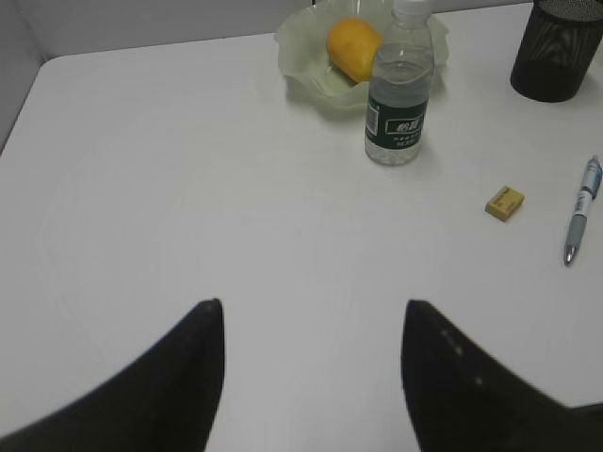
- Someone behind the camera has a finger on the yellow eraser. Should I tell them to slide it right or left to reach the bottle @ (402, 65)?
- left
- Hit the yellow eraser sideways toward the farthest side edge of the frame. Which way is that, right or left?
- left
